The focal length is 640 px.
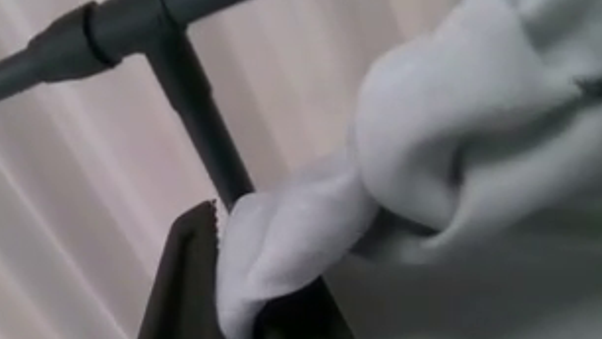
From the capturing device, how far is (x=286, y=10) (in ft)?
3.363

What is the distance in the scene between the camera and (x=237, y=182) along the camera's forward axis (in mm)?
392

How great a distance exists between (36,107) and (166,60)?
90.2cm

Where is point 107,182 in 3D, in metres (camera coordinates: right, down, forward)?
(-0.388, 0.023, 1.235)

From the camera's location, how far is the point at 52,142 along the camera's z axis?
1190 mm

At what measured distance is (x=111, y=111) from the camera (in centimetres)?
113.4

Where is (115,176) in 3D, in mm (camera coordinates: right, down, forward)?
(-369, 12, 1227)

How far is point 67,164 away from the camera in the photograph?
121.8 centimetres

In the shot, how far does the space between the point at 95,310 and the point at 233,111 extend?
2.058ft

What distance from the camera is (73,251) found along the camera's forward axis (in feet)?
4.314

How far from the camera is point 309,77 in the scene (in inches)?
42.63

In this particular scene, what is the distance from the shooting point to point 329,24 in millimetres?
1030

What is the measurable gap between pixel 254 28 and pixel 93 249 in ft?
1.993

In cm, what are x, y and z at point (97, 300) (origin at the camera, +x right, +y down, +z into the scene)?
(-46.8, 30.0, 139.2)

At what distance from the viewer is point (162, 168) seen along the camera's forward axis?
3.923ft
